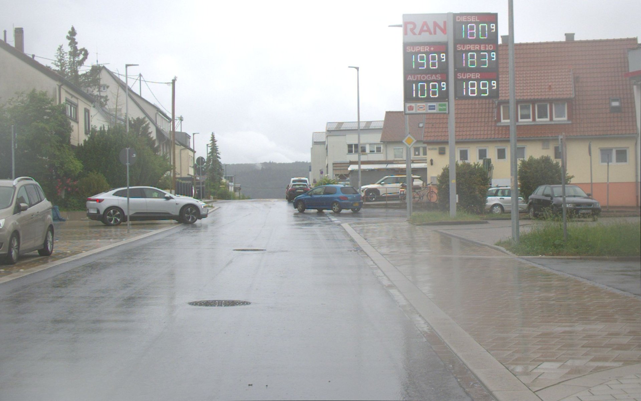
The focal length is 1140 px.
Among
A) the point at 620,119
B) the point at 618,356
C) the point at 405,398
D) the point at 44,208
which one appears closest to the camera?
the point at 405,398

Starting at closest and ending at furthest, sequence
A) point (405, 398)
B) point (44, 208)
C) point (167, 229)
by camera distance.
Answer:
point (405, 398), point (44, 208), point (167, 229)

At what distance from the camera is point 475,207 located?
154 ft

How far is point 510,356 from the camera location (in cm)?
1023

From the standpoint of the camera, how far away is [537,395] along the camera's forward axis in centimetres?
831

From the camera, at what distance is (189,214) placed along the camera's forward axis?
45.8m

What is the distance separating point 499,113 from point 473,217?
26843 mm

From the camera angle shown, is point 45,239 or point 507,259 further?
point 45,239

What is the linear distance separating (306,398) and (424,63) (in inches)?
1325

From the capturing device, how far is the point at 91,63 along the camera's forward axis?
7582 cm

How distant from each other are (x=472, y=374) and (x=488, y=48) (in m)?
32.7

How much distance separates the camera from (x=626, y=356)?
9.86 metres

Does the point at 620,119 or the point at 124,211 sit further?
the point at 620,119

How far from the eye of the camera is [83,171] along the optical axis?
53.8 m

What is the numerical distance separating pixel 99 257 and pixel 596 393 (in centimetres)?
1643

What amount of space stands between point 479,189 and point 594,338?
36082 millimetres

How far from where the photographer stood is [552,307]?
13620 mm

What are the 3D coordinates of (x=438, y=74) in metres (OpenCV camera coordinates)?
(4.31, -4.36, 41.14)

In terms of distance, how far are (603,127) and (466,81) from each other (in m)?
25.0

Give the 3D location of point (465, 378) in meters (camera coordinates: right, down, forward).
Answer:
(1.19, 1.46, 9.26)

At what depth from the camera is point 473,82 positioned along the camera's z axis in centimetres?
4109

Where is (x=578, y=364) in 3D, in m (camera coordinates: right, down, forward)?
(2.16, 1.38, 9.47)

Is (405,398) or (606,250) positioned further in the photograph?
(606,250)
